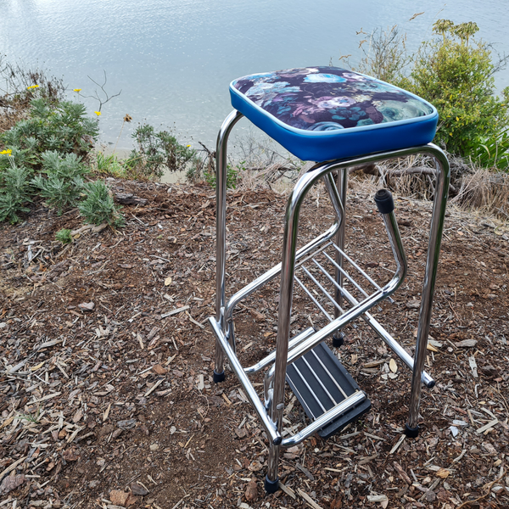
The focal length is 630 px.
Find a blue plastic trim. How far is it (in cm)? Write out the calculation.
Pixel: (338, 137)
Edge pixels: (232, 104), (430, 140)
Apparent span = sqrt((430 - 232)^2 + (140 - 104)^2) = 201 px
True span ≈ 32.7 cm
Distance = focal length * true span / apparent span = 630 * 32.7 / 201 = 102.5 cm
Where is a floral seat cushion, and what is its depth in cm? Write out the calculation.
Pixel: (333, 113)
Edge pixels: (232, 97), (435, 126)
Apparent span = sqrt((435 - 232)^2 + (126 - 97)^2) = 205 px
True span ≈ 34.8 cm
Distance = focal length * true span / apparent span = 630 * 34.8 / 205 = 106.9 cm
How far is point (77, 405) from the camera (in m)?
1.552
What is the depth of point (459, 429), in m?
1.457
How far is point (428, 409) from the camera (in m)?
1.514
